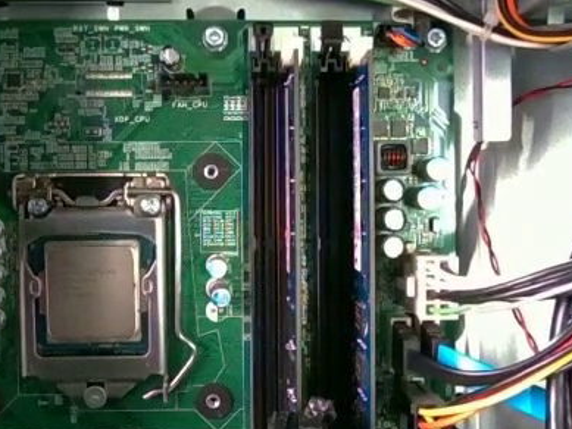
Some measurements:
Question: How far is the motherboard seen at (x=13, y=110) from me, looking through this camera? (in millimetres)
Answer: Its depth is about 185 millimetres.

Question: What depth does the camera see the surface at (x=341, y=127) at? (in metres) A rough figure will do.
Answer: Depth: 0.18 metres.

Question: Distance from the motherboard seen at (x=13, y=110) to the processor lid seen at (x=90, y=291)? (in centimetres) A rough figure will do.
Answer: Just about 6 centimetres.

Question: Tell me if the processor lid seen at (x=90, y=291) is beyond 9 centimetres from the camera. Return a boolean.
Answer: true

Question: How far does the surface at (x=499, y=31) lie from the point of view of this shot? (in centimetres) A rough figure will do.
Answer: The surface at (x=499, y=31) sits about 18 centimetres away.

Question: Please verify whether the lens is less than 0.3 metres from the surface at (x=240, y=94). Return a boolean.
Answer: true

